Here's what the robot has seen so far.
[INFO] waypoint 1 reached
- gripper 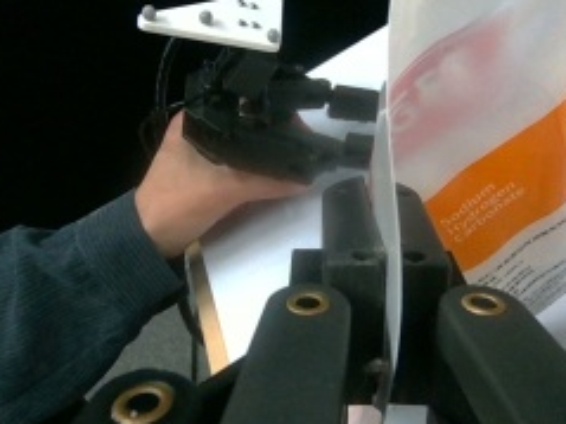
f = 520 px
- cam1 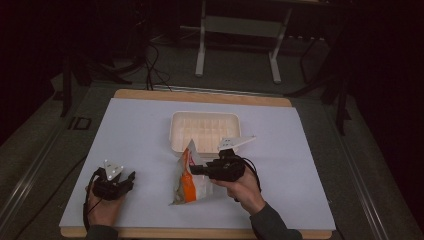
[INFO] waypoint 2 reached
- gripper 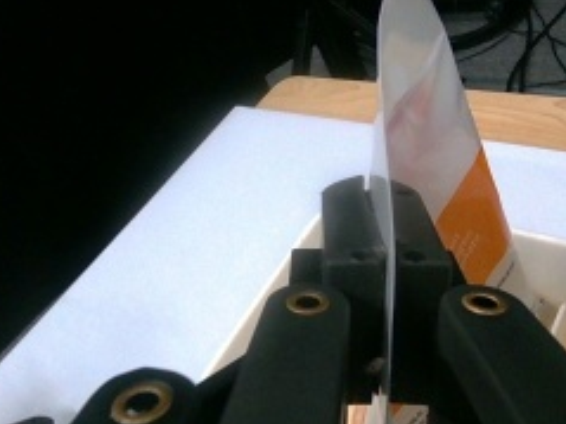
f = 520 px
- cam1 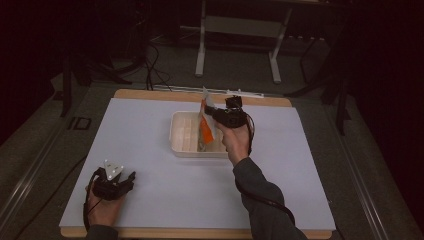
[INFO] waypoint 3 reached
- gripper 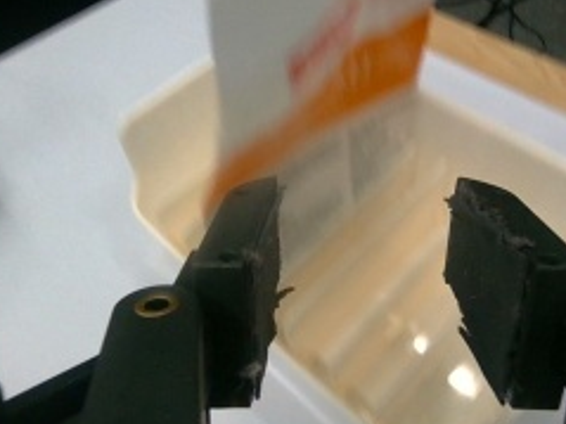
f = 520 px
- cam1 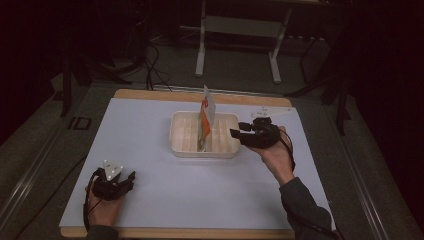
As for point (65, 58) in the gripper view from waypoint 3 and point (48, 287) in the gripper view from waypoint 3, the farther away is point (65, 58) in the gripper view from waypoint 3.
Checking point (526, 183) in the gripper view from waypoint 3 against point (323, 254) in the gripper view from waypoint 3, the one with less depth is point (526, 183) in the gripper view from waypoint 3.
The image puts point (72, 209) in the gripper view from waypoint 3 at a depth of 37.7 centimetres.
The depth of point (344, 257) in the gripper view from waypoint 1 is 8.4 centimetres.
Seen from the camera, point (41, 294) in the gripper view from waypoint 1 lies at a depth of 33.7 centimetres.
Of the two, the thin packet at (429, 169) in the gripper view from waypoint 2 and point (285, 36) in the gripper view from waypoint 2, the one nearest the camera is the thin packet at (429, 169) in the gripper view from waypoint 2.
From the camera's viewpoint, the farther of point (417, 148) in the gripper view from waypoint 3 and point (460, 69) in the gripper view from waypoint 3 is point (460, 69) in the gripper view from waypoint 3.
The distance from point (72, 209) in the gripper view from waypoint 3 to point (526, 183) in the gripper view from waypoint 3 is 30.1 centimetres.
